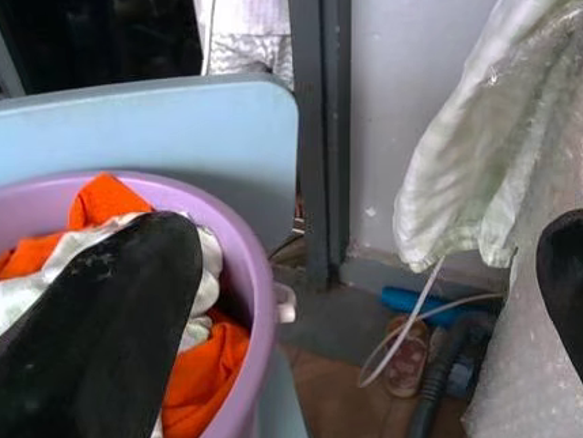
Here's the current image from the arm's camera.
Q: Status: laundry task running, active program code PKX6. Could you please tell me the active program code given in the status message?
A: PKX6
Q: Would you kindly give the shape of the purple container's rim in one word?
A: Round
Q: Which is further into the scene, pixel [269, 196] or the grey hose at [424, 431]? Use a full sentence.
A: Of pixel [269, 196] and the grey hose at [424, 431], the more remote from the camera is the grey hose at [424, 431].
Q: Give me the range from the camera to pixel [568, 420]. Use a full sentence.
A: The z-distance from the camera to pixel [568, 420] is 274 mm.
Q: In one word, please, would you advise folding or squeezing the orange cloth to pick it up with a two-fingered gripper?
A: Squeezing
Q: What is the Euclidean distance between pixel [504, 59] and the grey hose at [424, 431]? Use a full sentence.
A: The straight-line distance between pixel [504, 59] and the grey hose at [424, 431] is 751 mm.
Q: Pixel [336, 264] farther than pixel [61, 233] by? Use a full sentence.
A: From the viewpoint, pixel [336, 264] is farther than pixel [61, 233] by approximately 570 mm.
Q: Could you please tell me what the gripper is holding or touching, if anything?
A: Possibly the cloth in the bucket
